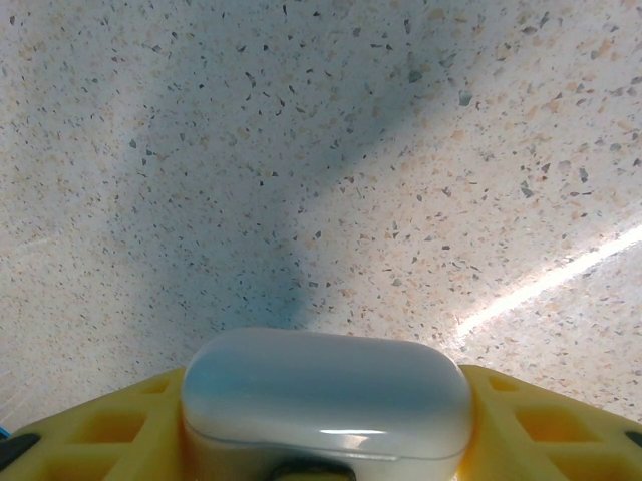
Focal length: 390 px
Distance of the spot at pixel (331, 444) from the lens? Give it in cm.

6.9

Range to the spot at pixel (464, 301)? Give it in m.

0.160

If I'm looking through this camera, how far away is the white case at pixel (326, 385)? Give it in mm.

70

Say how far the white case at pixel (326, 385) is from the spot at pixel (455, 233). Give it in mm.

95

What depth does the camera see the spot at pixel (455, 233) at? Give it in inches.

5.7

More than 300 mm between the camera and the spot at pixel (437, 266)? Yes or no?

No

